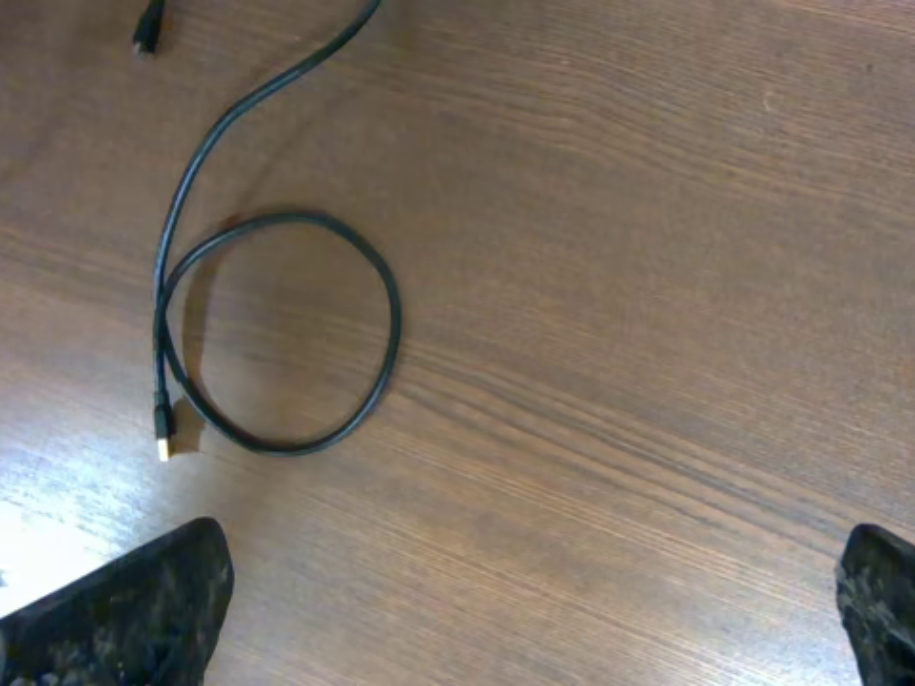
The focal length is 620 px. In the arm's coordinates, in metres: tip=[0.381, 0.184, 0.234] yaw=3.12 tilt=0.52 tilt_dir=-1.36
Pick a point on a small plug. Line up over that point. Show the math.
Small plug: pixel (147, 31)
Going straight down, the gripper lands at: (596, 441)
Offset right in the picture ≈ -0.276 m
Offset up in the picture ≈ 0.247 m
Picture right, in the arm's axes = (cos(yaw), sin(yaw)) = (cos(3.12), sin(3.12)) = (-1.000, 0.022)
Picture up, in the arm's axes = (-sin(yaw), cos(yaw)) = (-0.022, -1.000)
Move = offset right * picture right + offset up * picture up = -0.276 * (-1.000, 0.022) + 0.247 * (-0.022, -1.000) = (0.271, -0.253) m
New position = tip + move = (0.381, 0.184) + (0.271, -0.253) = (0.652, -0.069) m
Length of the move = sqrt(0.271^2 + (-0.253)^2) = 0.371 m
Lined up before the move (within 0.02 m)? 0.371 >= 0.02, so no
